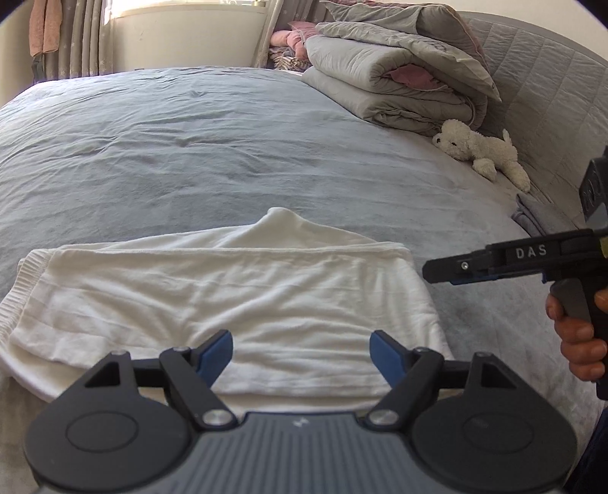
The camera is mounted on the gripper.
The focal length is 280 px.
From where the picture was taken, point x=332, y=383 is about 6.8in away.
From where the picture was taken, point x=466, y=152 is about 24.7in away.
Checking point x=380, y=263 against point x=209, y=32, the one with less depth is point x=380, y=263.
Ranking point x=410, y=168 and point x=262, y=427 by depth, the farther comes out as point x=410, y=168.
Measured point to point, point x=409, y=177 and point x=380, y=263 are 11.3in apart.
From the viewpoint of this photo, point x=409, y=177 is 18.6in away.
